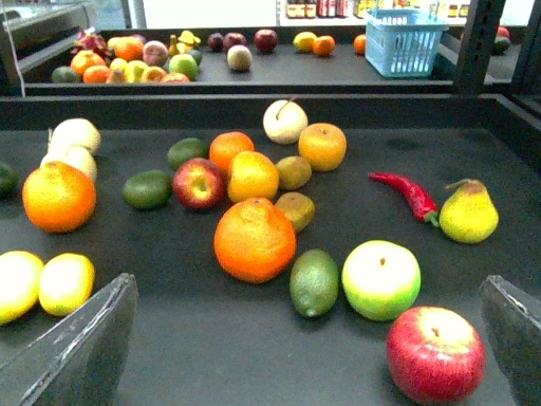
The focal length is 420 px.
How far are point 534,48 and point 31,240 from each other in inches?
41.79

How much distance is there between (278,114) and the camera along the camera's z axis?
0.85m

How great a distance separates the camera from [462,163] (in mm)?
805

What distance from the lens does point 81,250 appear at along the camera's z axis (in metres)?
0.59

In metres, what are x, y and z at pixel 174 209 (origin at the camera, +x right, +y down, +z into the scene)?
(-0.153, 0.011, 0.675)

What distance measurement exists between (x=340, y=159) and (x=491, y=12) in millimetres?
478

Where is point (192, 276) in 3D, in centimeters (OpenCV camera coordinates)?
(-9.9, 9.4, 54.0)

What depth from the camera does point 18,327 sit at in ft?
1.51

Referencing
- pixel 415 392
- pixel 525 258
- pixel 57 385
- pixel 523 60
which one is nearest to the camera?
pixel 57 385

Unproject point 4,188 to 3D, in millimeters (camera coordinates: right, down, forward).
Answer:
(-439, -24, 689)

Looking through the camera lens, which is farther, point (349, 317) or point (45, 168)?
point (45, 168)

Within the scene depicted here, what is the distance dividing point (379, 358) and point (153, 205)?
1.338 feet

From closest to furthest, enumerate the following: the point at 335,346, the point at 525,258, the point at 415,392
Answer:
the point at 415,392 < the point at 335,346 < the point at 525,258

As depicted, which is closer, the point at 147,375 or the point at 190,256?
the point at 147,375

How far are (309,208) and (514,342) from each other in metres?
0.53

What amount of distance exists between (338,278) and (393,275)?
88 mm

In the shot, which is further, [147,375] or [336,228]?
[336,228]

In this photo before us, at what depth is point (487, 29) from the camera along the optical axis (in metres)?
0.90

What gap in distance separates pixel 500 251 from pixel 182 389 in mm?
455

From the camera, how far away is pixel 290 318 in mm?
477

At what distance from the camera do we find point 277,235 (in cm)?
50.8

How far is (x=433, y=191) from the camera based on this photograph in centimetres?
71.9

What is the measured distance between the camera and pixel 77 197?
1.978ft
